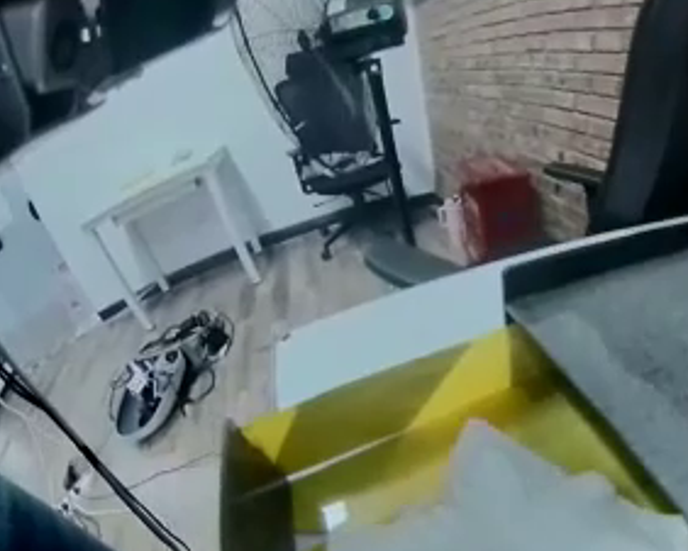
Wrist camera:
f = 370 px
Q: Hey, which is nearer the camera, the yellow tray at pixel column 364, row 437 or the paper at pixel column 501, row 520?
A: the paper
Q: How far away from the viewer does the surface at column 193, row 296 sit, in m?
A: 2.478 meters
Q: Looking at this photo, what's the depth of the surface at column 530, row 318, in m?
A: 0.155 meters
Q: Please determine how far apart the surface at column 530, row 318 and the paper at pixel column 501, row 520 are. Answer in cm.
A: 9.4 centimeters
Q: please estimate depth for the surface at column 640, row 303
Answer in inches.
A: 5.3 inches
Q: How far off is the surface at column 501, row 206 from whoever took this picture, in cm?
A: 131.0 centimeters
